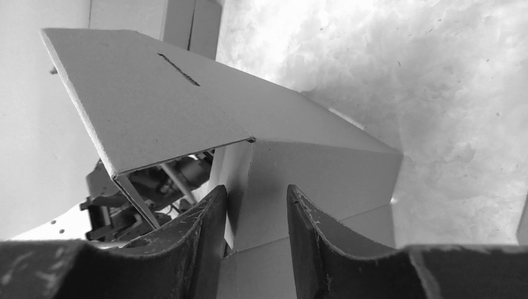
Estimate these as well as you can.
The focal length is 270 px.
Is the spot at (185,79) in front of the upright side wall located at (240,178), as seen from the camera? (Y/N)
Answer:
N
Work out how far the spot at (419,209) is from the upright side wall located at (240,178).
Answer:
10.4 inches
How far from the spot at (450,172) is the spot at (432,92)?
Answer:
3.5 inches
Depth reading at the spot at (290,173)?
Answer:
6.3 inches
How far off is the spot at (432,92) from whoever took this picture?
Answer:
11.7 inches
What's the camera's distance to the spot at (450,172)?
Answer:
11.4 inches
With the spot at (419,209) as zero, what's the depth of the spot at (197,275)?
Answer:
-9.3 inches
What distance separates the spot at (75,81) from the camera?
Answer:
5.3 inches
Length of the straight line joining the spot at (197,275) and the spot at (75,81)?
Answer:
4.7 inches
